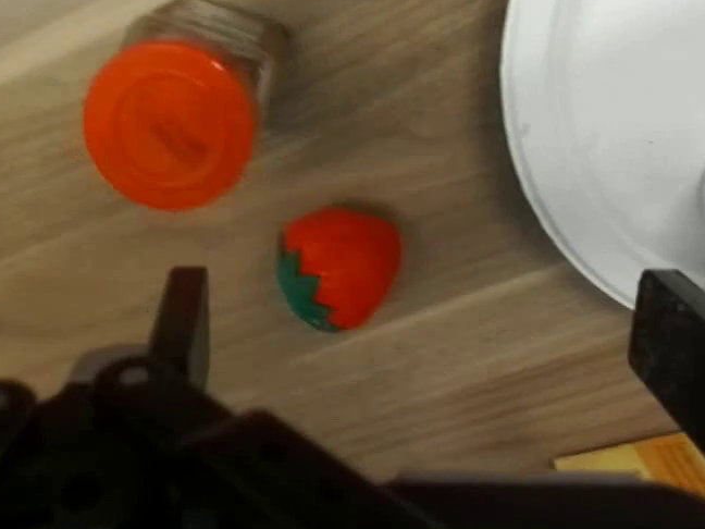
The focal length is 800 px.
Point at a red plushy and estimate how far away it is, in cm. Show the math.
Location: (345, 268)
Endpoints: (338, 206), (338, 331)
Span in the image = 331 - 206 = 125 px
True span: about 4.6 cm
Depth = focal length * true span / span in the image = 800 * 4.6 / 125 = 29.4 cm
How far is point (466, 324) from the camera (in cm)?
33.1
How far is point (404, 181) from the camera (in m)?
0.312
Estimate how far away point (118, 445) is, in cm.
11.0
